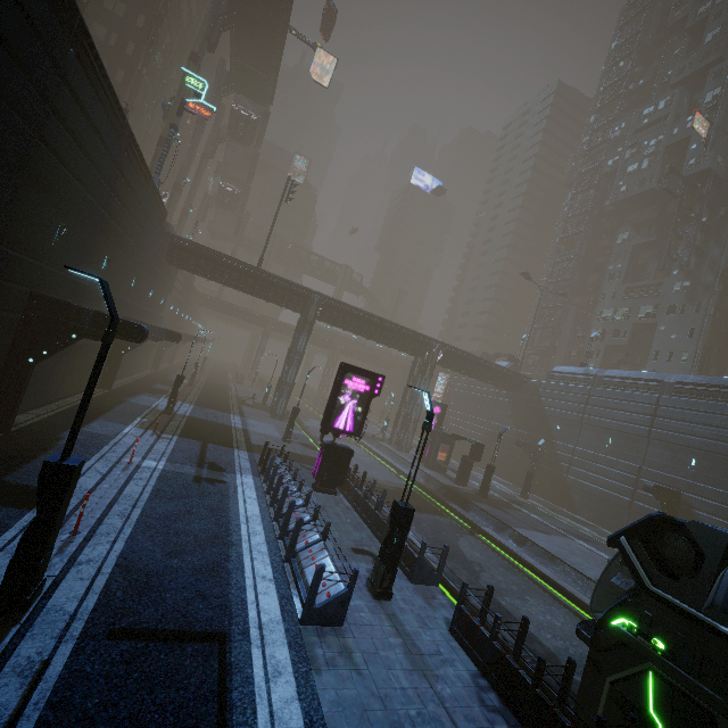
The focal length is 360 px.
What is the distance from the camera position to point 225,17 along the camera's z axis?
3638 cm

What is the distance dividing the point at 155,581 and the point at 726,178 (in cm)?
6554

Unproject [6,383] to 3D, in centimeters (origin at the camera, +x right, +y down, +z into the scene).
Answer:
(-1202, 67, 1223)

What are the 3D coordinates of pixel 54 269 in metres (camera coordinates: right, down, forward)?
(-11.51, -3.53, 13.52)

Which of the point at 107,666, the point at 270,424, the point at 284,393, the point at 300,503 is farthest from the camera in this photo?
the point at 284,393

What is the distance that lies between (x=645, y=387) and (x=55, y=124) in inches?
1588

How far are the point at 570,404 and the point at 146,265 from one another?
129ft

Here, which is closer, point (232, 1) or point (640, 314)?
point (232, 1)

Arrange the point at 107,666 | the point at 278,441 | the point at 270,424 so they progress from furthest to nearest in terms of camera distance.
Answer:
the point at 270,424 > the point at 278,441 > the point at 107,666

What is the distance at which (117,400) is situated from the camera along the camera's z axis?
71.5ft

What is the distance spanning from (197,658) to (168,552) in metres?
3.27

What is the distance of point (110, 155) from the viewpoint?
48.7 ft

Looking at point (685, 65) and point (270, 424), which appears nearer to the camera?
point (270, 424)

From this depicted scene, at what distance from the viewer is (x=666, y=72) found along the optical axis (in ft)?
183

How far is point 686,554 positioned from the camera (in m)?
6.94

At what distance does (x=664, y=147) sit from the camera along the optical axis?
160 ft

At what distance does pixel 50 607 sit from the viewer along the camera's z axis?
247 inches

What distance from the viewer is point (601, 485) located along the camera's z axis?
104 feet

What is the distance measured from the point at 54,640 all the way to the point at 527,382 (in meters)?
44.1

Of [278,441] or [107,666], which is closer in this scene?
[107,666]

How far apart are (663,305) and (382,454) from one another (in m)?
40.5

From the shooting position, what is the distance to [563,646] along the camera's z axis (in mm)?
12344

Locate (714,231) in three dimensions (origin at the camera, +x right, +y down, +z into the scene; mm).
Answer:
(41394, -15632, 42938)
